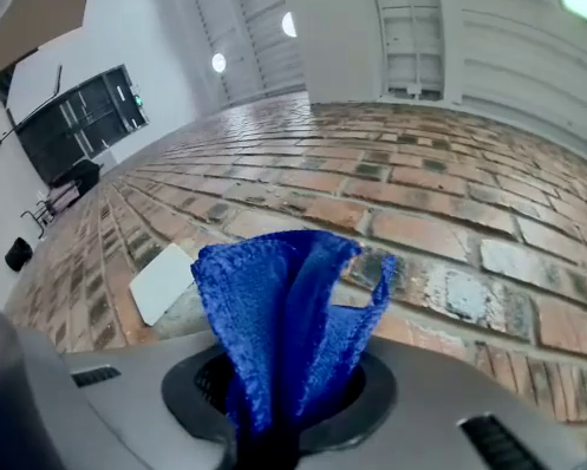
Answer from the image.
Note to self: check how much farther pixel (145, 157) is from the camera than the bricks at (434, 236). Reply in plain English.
The distance from the camera to pixel (145, 157) exceeds that to the bricks at (434, 236) by 111.1 cm.
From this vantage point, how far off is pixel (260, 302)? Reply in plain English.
In camera coordinates, pixel (260, 302) has a depth of 7.1 cm.
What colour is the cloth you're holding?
Bright blue.
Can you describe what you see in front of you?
I see a bunched-up blue cloth held upright at my gripper, in front of a brick surface, with white walls and bright lights in the background.
